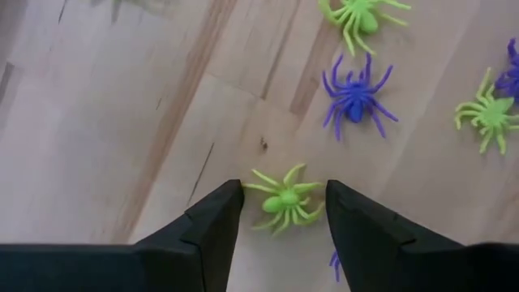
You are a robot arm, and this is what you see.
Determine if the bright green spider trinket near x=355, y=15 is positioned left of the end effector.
no
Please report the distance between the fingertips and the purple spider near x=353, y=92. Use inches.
1.9 inches
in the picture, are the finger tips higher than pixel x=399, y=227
yes
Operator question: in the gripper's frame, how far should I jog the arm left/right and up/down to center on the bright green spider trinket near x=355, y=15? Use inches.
right by 1.0 inches, then up by 2.7 inches
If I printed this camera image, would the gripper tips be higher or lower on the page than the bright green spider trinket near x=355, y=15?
lower
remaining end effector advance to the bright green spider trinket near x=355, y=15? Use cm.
1.4 centimeters
